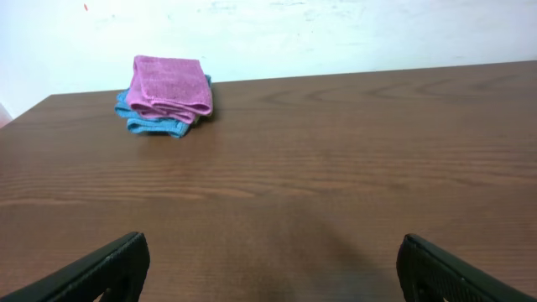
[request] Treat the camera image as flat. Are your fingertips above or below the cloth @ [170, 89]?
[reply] below
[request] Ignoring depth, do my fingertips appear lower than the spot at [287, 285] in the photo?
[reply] no
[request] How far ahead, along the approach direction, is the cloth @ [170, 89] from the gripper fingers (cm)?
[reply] 33.9 cm
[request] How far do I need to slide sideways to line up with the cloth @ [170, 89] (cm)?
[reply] left: 15.1 cm
